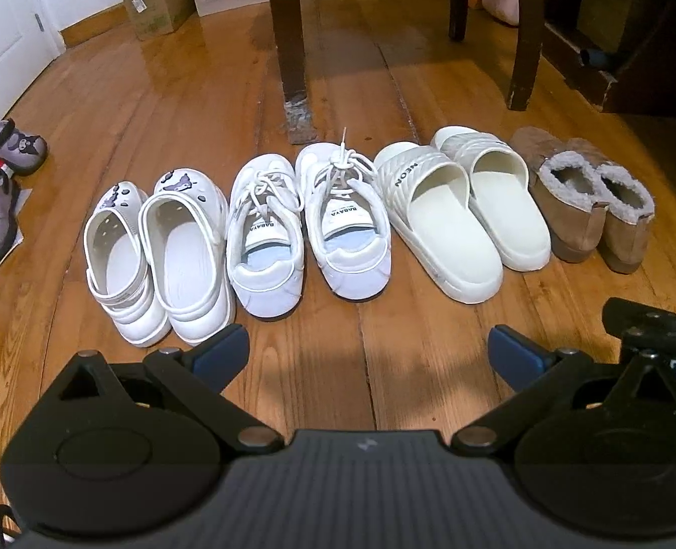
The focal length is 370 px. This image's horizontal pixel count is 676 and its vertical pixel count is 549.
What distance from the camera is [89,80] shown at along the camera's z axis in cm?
96.9

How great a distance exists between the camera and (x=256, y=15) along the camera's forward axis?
3.418 ft

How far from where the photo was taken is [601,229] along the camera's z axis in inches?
14.71

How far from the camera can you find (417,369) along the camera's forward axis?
0.377 metres

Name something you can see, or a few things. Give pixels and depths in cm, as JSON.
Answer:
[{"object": "cream slides", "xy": [467, 217], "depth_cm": 42.9}, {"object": "brown fur-lined boots", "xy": [592, 201], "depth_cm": 36.2}, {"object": "wood floor", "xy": [362, 332], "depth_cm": 40.7}, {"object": "white clogs", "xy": [156, 262], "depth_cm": 39.9}, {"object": "white sneakers", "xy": [349, 244], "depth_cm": 40.7}]

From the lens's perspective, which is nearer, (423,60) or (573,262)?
(573,262)

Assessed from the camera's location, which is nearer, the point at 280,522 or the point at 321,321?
the point at 280,522

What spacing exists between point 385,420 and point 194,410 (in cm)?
31.0

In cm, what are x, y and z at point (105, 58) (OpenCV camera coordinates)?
(-93.9, -81.4, 107.9)

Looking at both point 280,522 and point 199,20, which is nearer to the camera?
point 280,522

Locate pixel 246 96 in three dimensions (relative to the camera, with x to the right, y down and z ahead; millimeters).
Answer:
(-201, -372, 715)

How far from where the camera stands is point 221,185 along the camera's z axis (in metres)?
0.563

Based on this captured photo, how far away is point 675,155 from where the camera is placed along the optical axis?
51.0 cm

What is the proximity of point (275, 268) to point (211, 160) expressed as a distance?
1.085ft

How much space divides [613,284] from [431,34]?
0.788 metres

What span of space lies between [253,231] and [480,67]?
0.654 m

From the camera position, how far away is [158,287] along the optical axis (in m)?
0.389

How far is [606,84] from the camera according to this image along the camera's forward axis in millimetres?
544
